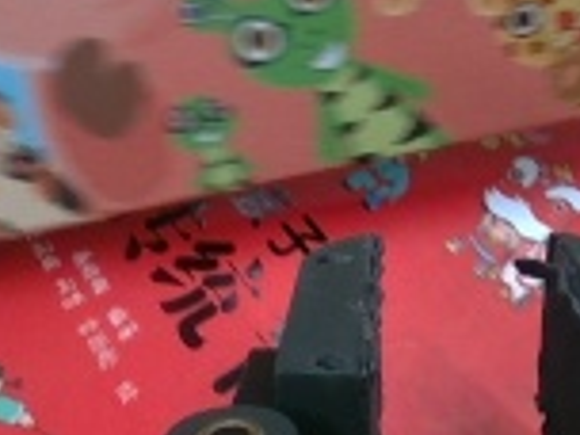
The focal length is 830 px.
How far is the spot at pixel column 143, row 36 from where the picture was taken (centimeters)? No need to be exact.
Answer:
Along the camera's viewing axis, the spot at pixel column 143, row 36 is 14 cm out.
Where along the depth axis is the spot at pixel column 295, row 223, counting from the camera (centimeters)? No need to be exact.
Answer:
The spot at pixel column 295, row 223 sits 15 cm from the camera.
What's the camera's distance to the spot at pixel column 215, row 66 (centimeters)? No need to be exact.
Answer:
In this image, the depth of the spot at pixel column 215, row 66 is roughly 14 cm.
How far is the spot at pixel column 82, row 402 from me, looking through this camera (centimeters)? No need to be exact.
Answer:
From the lens, the spot at pixel column 82, row 402 is about 14 cm away.
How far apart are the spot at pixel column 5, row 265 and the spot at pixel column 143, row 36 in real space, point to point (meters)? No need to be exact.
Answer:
The actual distance between the spot at pixel column 5, row 265 and the spot at pixel column 143, row 36 is close to 0.05 m.
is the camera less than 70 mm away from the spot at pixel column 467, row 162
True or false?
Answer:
False.
